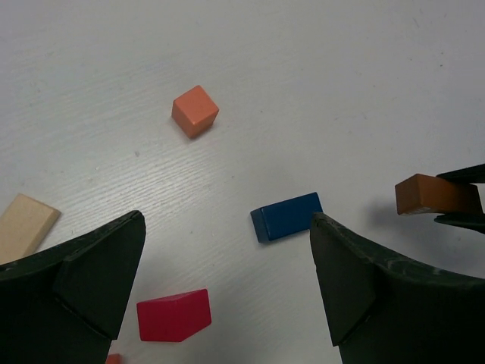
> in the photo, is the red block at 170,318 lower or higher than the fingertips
In the photo, the red block at 170,318 appears lower than the fingertips.
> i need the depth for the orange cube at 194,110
Somewhere near 0.258 m.
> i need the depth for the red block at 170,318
Somewhere near 0.219 m.
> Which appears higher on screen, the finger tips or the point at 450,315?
In the image, the finger tips appear higher than the point at 450,315.
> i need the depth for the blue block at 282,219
Somewhere near 0.258 m.
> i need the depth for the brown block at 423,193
Somewhere near 0.243 m.
